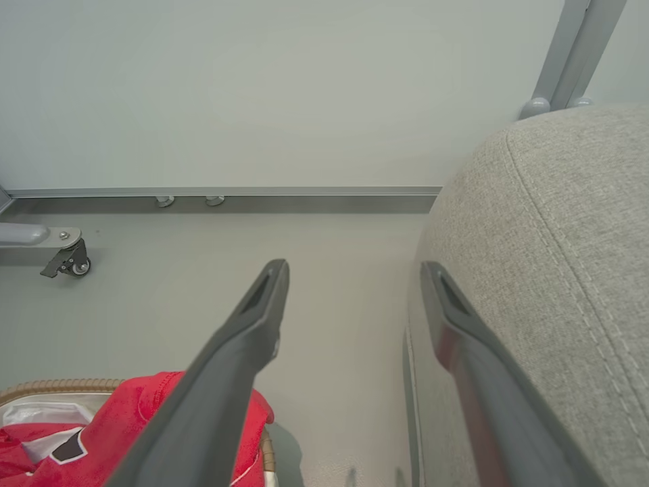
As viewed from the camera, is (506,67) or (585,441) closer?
(585,441)

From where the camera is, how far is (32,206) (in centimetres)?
73.9

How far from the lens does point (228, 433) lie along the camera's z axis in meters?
0.067

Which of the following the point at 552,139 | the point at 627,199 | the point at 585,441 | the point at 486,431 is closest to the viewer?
the point at 486,431

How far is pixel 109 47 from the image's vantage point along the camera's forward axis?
1.495ft

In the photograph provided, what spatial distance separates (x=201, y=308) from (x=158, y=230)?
0.754ft

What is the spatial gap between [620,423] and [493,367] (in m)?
0.083

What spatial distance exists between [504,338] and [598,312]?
4.2 centimetres

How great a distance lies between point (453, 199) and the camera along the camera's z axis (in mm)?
248

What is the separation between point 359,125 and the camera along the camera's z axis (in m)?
0.516

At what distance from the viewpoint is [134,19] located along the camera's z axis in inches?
16.91

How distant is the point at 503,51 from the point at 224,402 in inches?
20.72

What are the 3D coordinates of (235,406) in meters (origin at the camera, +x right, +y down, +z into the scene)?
(-0.019, 0.034, 0.070)

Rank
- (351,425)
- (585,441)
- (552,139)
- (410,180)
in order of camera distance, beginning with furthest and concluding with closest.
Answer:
(410,180)
(351,425)
(552,139)
(585,441)

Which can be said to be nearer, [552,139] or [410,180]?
[552,139]

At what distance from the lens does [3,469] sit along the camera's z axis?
0.279 m

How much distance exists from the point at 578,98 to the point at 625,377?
50.1cm

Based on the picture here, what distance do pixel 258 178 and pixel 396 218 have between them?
0.887ft

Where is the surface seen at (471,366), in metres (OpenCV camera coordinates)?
(0.032, 0.027, 0.070)

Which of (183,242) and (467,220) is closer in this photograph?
(467,220)

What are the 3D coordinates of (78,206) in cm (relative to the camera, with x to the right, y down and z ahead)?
(-53.7, -8.0, 73.6)

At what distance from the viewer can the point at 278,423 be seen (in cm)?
40.9

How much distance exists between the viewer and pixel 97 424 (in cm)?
28.9
